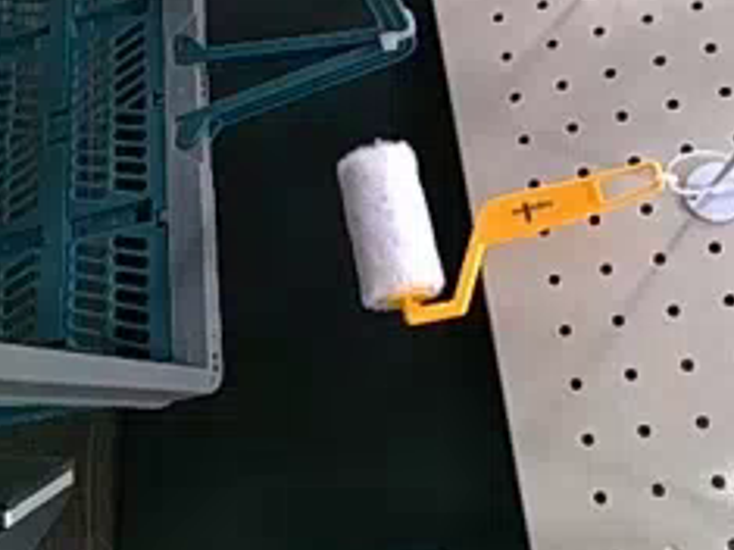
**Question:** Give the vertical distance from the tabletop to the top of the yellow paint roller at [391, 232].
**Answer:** 96 mm.

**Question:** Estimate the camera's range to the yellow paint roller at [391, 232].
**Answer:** 332 mm.

